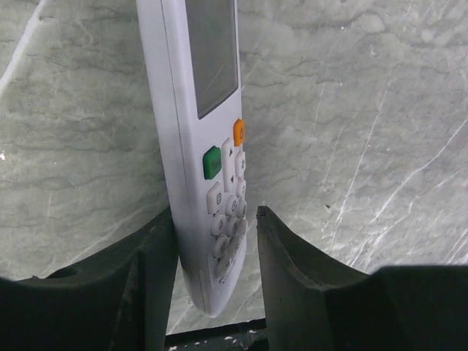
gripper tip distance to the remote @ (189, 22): 85 millimeters
